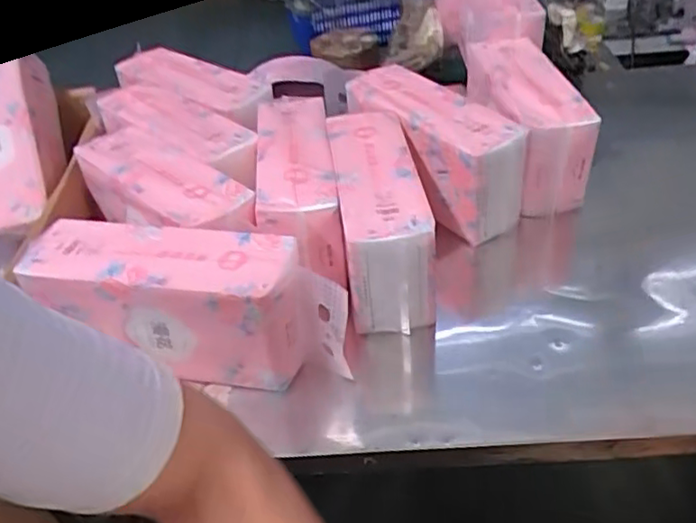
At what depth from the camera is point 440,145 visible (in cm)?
73.6

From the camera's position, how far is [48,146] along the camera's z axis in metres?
0.85

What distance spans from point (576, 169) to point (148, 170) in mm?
502

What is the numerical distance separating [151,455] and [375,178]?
1.380 feet

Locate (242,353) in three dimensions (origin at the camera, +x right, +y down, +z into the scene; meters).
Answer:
(-0.098, 0.086, 0.591)

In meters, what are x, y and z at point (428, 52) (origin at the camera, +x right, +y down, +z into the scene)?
(0.129, -0.335, 1.022)

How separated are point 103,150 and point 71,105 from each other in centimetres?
19.9

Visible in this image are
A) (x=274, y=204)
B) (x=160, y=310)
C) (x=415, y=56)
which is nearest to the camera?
(x=160, y=310)

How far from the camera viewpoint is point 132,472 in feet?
1.02

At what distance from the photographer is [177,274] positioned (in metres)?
0.56

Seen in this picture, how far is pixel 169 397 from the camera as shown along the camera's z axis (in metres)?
0.32

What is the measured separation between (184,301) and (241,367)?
0.293 ft

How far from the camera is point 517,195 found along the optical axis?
2.526 ft

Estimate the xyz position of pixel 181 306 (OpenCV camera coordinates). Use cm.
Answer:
(-14.8, 4.0, 56.6)

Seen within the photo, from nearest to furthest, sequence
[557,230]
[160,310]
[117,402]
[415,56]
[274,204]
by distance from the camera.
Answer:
[117,402]
[160,310]
[274,204]
[557,230]
[415,56]

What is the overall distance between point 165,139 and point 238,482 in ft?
1.65

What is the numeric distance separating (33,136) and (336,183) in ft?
1.45

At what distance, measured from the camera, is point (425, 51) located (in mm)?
1024

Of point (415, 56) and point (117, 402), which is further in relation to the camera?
point (415, 56)

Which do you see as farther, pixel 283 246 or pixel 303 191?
pixel 303 191

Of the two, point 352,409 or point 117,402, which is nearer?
point 117,402

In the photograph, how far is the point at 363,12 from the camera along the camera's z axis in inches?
93.38

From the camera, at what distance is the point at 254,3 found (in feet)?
8.25
